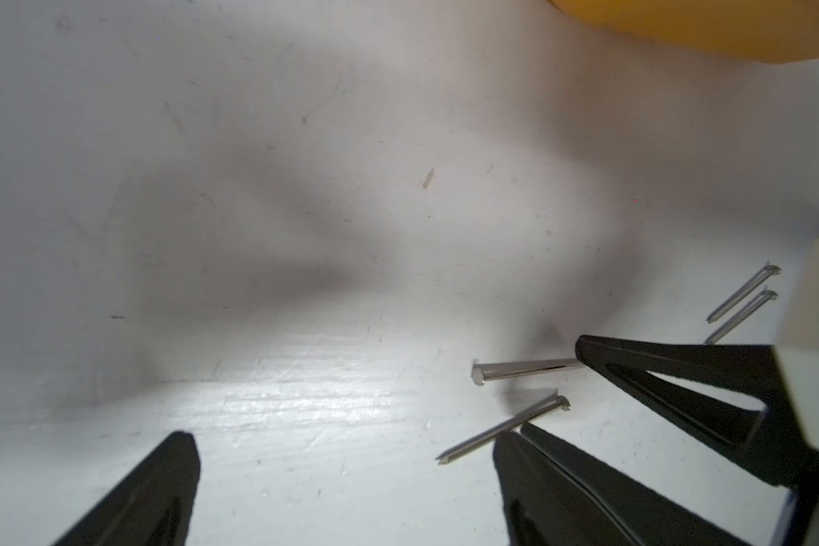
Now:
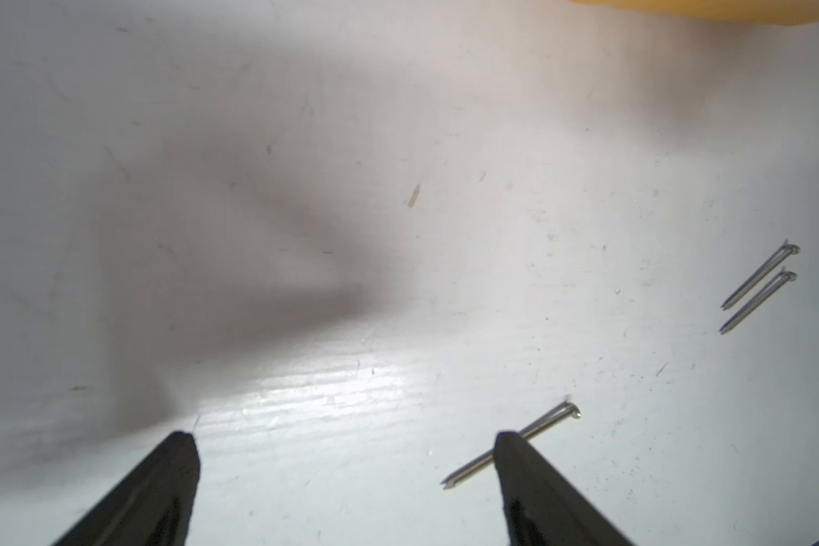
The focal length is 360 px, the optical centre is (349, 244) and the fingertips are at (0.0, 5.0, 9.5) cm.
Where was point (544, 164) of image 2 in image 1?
[546, 165]
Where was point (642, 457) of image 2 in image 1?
[627, 461]
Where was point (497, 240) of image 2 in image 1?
[500, 230]
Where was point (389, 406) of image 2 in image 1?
[391, 376]
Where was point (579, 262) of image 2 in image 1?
[574, 260]
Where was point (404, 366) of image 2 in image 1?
[408, 339]
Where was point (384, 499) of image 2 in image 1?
[382, 466]
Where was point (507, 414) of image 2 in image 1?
[501, 398]
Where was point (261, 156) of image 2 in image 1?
[296, 125]
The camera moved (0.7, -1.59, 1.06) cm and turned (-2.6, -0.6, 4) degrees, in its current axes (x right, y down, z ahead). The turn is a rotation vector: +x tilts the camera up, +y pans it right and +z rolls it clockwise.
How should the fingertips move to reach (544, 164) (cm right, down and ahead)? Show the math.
Same point in image 1: (546, 165)
Lens distortion: small
With the camera's turn undone = (546, 165) rotated by (2.6, 0.6, -4) degrees = (547, 133)
Parallax in y = 133 - 164 = -31 px
Pixels from centre = 133 - 244 = -111 px
Depth = (focal length * move down - pixels from centre * move ahead) / parallax = (360 * (-1.59) - (-111) * 1.06) / (-31) = (-572.4 - (-117.66)) / (-31) = -454.74 / (-31) = 14.7 cm
Right of the camera: about 8.0 cm
Down from the camera: about -3.0 cm
From the fingertips = (right, down, depth) - fingertips = (8.0, -3.0, 14.7) - (0.0, 5.0, 9.5) = (8.0, -8.0, 5.2) cm
Between the fingers? no
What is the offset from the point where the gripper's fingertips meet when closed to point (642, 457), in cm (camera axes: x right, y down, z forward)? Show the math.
Same point in image 1: (627, 461)
Lens distortion: small
With the camera's turn undone = (627, 461) rotated by (2.6, 0.6, -4) degrees = (640, 422)
Parallax in y = 422 - 457 = -35 px
Pixels from centre = 422 - 244 = 178 px
Depth = (focal length * move down - pixels from centre * move ahead) / parallax = (360 * (-1.59) - 178 * 1.06) / (-35) = (-572.4 - 188.68) / (-35) = -761.08 / (-35) = 21.7 cm
Right of the camera: about 17.7 cm
Down from the camera: about 12.1 cm
From the fingertips = (right, down, depth) - fingertips = (17.7, 12.1, 21.7) - (0.0, 5.0, 9.5) = (17.7, 7.1, 12.2) cm
Between the fingers? no
